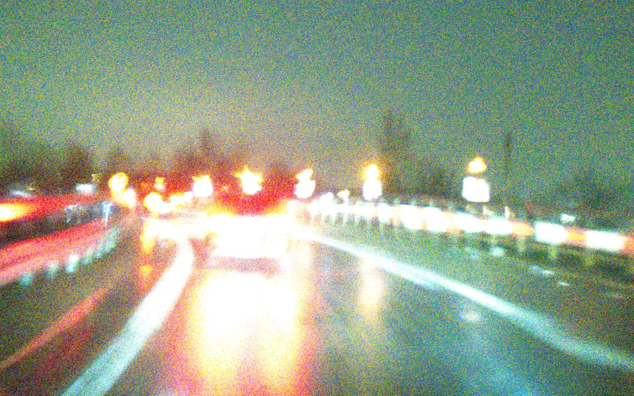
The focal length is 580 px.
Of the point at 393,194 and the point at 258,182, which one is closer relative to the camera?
the point at 393,194

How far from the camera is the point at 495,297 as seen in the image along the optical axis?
32.0 feet

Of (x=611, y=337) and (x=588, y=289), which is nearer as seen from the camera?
(x=611, y=337)

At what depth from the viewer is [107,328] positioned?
709 centimetres

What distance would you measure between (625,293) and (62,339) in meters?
8.51

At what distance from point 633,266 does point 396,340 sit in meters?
5.45

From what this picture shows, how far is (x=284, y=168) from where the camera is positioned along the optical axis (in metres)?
32.1

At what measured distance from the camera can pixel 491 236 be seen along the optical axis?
1510 cm

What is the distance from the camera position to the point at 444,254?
1681 cm

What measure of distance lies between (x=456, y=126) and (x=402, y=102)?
7.66m

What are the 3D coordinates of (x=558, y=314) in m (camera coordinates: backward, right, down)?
(-8.26, 3.44, 1.58)

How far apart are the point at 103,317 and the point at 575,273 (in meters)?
8.99

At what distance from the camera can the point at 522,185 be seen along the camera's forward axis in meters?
16.4

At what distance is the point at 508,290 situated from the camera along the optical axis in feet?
33.4

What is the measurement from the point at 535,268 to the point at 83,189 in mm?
58664

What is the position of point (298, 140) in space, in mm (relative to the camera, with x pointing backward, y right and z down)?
(-31660, -991, -2990)

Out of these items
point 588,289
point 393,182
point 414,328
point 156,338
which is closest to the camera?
point 156,338

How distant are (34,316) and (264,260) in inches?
173

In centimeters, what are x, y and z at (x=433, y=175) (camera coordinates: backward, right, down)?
(-1711, 343, -64)

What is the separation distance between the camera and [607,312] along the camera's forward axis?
8495 mm

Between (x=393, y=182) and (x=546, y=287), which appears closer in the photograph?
(x=546, y=287)

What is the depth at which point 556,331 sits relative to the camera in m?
7.15

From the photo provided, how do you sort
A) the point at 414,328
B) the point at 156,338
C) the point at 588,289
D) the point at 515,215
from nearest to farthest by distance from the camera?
the point at 156,338 < the point at 414,328 < the point at 588,289 < the point at 515,215
